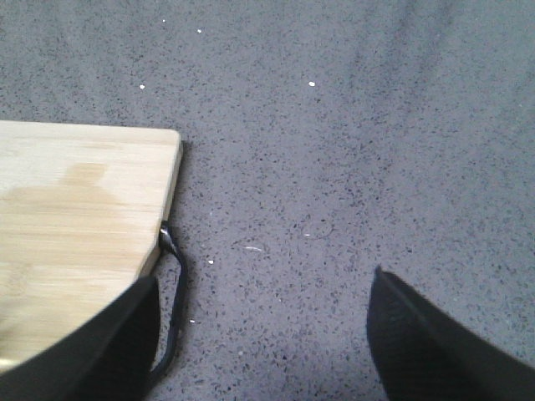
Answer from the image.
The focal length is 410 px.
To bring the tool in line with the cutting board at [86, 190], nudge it left.
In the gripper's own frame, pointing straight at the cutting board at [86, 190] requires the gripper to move down.
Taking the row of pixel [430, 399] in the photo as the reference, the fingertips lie above it.
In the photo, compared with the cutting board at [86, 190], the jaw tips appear lower.
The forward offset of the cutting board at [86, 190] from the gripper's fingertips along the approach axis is 15.8 cm.
